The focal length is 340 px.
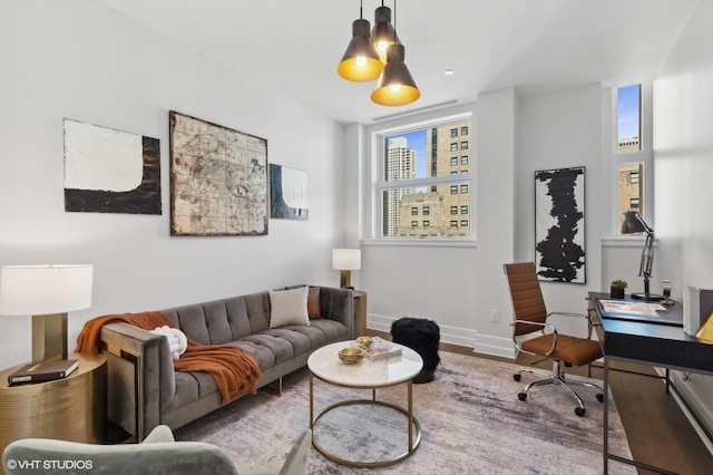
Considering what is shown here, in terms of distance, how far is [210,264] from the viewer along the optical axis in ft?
10.1

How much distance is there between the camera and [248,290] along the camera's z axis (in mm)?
3467

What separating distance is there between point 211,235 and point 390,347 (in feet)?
6.01

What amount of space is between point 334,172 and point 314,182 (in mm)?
487

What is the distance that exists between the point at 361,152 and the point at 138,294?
330 cm

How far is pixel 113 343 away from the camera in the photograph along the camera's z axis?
2064mm

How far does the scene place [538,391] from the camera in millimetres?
2816

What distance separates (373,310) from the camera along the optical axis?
4812mm

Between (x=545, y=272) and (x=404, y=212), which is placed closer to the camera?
(x=545, y=272)

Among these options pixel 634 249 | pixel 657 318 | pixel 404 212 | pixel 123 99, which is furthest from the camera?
pixel 404 212

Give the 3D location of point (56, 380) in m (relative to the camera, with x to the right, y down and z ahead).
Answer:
(-1.48, 0.71, 1.69)

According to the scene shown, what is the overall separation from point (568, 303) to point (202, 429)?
3.66 m

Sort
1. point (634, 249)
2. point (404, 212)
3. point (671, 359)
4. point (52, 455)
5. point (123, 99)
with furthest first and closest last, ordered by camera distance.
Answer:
point (404, 212) → point (634, 249) → point (123, 99) → point (671, 359) → point (52, 455)

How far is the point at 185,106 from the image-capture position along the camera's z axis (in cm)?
287

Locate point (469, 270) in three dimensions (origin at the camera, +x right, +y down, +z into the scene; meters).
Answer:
(1.35, 0.39, 4.10)

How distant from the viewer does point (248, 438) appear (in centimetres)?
217

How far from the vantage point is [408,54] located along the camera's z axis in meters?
3.00

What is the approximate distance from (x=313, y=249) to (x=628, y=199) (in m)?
3.55

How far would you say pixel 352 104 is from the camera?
4.11 m

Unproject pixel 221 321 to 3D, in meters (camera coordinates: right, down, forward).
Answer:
(-1.16, 0.72, 2.92)

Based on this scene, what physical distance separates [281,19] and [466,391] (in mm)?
3236

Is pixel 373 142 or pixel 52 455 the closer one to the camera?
pixel 52 455

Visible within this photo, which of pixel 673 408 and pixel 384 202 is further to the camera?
pixel 384 202
